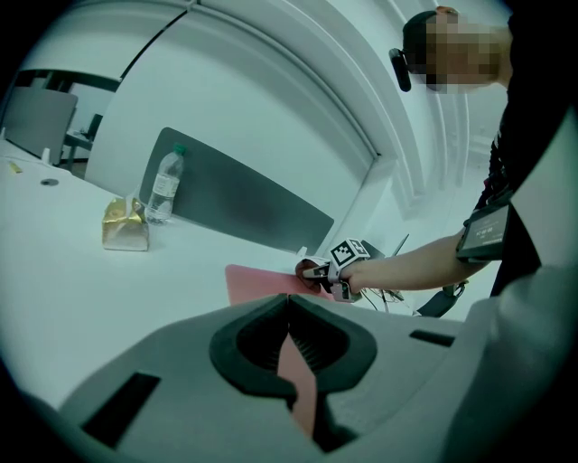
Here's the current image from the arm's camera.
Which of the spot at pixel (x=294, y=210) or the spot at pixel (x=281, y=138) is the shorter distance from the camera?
spot at pixel (x=294, y=210)
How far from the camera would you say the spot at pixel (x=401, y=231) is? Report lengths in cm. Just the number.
159.6
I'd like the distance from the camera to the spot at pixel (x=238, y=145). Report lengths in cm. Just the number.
58.5
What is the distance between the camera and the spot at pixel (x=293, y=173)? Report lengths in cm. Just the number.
78.1
